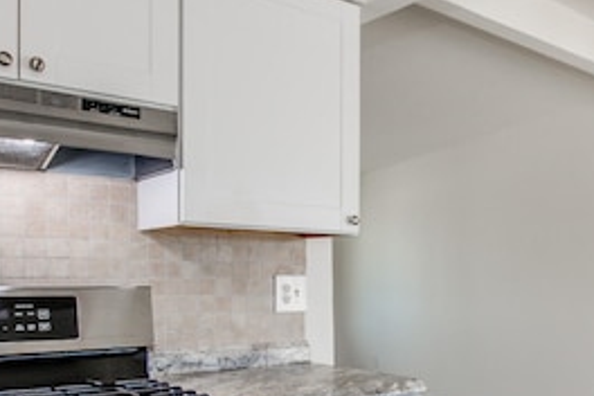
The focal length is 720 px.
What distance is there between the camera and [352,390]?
6.28ft

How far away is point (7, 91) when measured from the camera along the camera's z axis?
73.5 inches

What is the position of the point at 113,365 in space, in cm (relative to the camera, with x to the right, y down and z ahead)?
(-51, 49, 216)

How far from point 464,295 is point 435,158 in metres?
1.25

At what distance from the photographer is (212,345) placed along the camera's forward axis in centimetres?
238

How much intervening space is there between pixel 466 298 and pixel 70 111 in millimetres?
4641

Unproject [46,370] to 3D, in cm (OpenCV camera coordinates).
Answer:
(-65, 47, 206)

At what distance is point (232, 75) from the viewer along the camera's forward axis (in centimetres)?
217

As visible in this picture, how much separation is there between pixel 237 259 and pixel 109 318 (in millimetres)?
471

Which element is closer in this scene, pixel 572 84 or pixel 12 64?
pixel 12 64

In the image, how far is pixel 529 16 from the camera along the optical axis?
11.1 feet

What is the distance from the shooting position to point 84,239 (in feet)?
7.32

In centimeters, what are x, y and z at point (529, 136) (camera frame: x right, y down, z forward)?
(185, -50, 559)

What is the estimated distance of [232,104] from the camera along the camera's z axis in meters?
2.16

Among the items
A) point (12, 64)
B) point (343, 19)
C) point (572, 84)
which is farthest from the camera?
point (572, 84)

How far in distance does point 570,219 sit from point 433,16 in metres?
2.27

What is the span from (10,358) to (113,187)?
22.1 inches

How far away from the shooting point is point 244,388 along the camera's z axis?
2017 millimetres

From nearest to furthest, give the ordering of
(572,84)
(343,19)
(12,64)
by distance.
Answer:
(12,64) < (343,19) < (572,84)

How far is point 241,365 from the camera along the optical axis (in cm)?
241

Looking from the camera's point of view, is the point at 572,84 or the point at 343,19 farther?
the point at 572,84

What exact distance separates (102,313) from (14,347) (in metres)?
0.24
